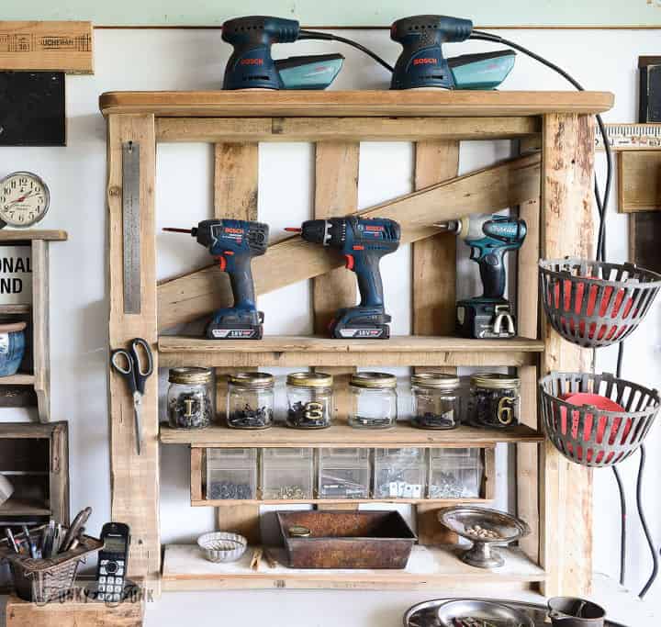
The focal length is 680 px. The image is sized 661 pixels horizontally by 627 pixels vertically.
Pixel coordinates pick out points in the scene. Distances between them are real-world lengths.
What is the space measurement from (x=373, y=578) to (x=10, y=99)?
1.69m

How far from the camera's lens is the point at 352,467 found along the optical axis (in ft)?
6.40

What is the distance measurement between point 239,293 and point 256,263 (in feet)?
0.49

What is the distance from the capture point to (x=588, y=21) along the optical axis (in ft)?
6.67

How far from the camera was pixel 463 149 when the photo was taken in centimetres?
204

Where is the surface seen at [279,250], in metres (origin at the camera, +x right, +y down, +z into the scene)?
(-0.15, -0.18, 1.98)

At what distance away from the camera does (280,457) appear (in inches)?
76.1

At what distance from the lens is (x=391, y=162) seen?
2.04 m

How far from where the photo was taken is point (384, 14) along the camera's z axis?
201 centimetres

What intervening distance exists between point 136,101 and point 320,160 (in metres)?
0.55

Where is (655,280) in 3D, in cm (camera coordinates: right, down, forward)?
(81, -8, 171)

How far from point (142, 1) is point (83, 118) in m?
0.38

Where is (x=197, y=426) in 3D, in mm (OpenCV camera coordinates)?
(-366, 311, 1879)

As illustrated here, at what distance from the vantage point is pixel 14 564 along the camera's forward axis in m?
1.68

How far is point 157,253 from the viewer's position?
6.61 feet

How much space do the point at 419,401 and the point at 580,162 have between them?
2.60ft

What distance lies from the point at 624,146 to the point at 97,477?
73.7 inches

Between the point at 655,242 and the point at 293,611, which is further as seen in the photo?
the point at 655,242

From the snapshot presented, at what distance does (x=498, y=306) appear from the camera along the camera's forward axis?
189 centimetres
